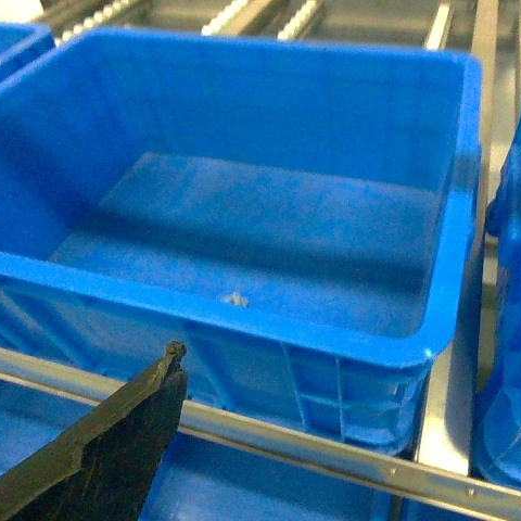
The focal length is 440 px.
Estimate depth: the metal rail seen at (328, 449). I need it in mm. 318 millimeters
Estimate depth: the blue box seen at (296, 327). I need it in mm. 209 millimeters
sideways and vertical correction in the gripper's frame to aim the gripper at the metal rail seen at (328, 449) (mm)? 7 millimeters to the left and 204 millimeters down
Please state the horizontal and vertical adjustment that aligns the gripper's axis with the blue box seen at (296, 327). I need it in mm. 23 millimeters to the left and 58 millimeters down
